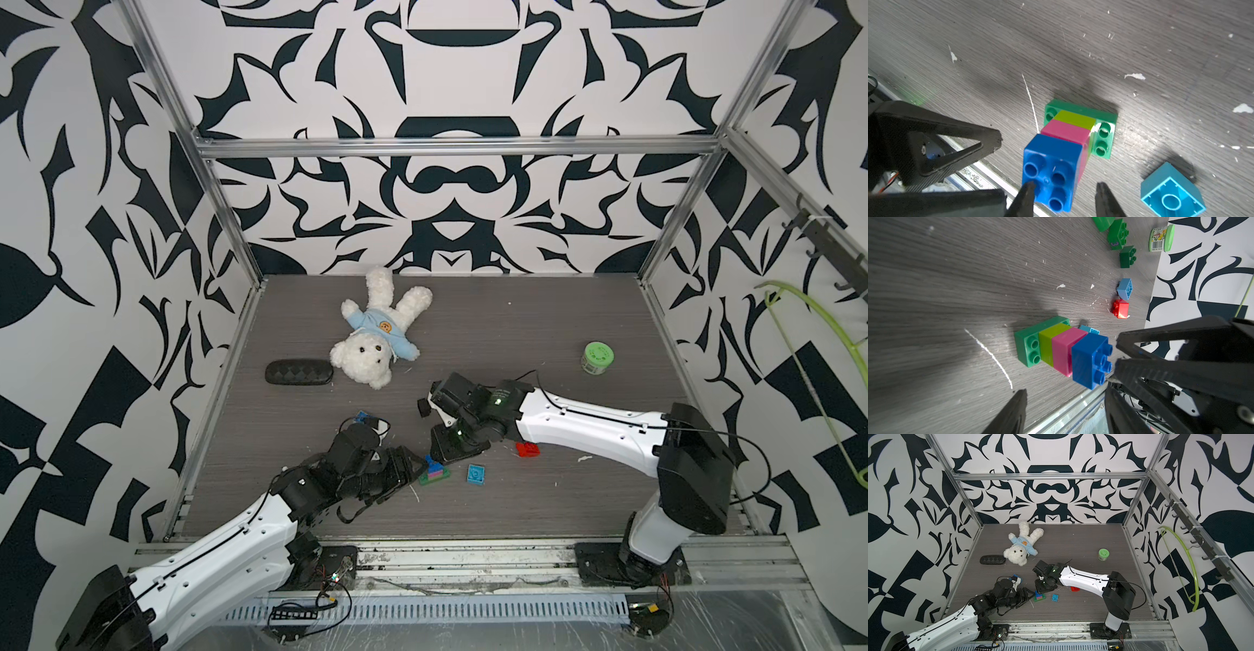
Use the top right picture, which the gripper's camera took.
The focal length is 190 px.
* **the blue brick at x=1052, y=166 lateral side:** left
